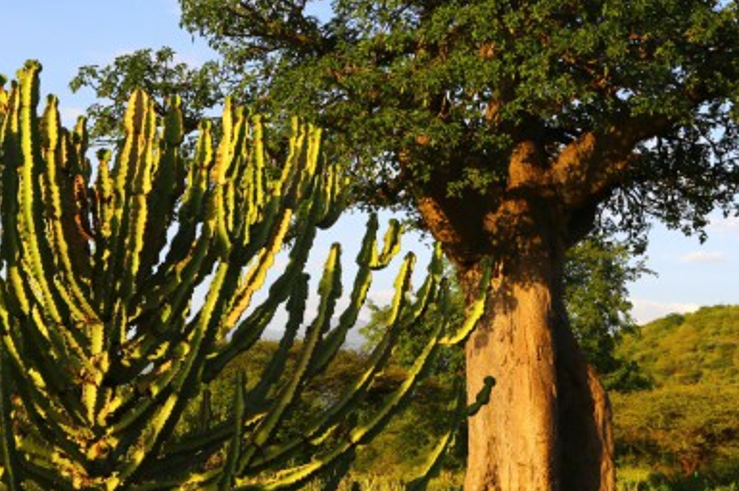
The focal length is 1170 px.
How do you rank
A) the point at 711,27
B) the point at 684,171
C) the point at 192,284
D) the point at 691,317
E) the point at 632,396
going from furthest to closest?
the point at 691,317 → the point at 632,396 → the point at 684,171 → the point at 711,27 → the point at 192,284

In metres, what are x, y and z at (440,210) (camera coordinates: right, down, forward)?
(0.85, -0.42, 13.92)

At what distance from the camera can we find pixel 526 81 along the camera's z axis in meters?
11.9

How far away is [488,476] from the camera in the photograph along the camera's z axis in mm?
13515

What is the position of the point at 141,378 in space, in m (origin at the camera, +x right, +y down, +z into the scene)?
(-1.25, 0.73, 6.39)

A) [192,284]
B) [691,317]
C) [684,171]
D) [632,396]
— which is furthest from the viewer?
[691,317]

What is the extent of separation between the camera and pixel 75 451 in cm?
594

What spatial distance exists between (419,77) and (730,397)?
64.1 ft

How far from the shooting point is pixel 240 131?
6503mm

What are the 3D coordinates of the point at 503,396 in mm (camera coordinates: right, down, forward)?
(1556, 1744, 13393)

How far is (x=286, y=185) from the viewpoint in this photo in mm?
6433

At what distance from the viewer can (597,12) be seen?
12522 millimetres

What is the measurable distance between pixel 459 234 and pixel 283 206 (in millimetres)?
7620

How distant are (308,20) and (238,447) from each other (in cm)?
947

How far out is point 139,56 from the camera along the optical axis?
45.3 feet

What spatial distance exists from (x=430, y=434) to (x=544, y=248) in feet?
45.9

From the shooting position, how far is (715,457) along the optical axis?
28.9 m

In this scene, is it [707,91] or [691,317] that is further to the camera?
[691,317]

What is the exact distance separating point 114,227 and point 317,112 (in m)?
6.86

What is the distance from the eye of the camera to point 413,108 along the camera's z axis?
1268 cm

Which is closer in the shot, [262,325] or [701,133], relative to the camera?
[262,325]

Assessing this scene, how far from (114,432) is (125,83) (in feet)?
27.4

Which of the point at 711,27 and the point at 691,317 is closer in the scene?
the point at 711,27
